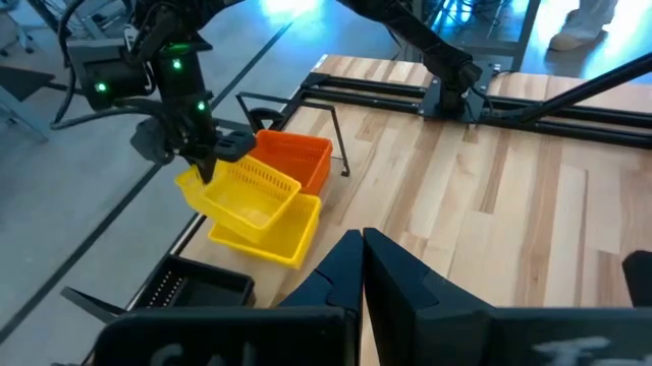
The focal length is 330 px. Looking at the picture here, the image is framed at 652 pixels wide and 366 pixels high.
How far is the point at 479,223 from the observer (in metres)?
0.560

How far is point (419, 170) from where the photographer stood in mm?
653

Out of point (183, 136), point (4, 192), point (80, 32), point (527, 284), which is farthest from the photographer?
point (80, 32)

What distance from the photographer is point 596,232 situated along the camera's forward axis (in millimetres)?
512

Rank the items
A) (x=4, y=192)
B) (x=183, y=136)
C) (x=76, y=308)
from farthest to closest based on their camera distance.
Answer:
1. (x=4, y=192)
2. (x=76, y=308)
3. (x=183, y=136)

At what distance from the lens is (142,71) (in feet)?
1.275

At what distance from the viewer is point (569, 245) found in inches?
19.99

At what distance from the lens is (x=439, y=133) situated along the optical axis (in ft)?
2.299

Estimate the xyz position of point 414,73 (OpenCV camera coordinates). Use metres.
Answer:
(0.214, -0.285, 0.829)

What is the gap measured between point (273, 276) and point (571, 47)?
8.042 feet

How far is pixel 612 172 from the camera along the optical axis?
569 mm

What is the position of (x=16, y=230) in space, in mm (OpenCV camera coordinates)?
(-1970, 277, 2058)

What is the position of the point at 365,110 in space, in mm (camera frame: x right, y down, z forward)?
(86, -183, 792)

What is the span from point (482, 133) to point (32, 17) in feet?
16.965

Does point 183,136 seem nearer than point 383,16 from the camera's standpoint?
Yes

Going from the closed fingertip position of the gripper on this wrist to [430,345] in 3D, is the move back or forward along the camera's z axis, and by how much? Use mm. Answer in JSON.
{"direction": "back", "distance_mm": 58}

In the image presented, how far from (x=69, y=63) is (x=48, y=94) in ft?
12.097

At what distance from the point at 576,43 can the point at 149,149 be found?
2572mm

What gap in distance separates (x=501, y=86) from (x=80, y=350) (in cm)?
196.1

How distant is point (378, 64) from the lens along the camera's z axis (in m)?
0.886

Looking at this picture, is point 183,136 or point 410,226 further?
point 410,226

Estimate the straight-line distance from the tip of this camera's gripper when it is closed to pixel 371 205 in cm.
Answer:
51.9

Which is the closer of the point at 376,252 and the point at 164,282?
the point at 376,252

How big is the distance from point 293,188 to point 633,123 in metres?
0.641

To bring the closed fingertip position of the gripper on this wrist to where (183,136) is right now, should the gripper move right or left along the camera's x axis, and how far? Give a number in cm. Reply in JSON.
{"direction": "left", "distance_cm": 19.6}

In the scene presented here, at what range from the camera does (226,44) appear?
3.140 m

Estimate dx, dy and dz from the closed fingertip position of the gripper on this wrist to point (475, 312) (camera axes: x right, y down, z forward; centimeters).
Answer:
(0.7, -0.4, -7.1)
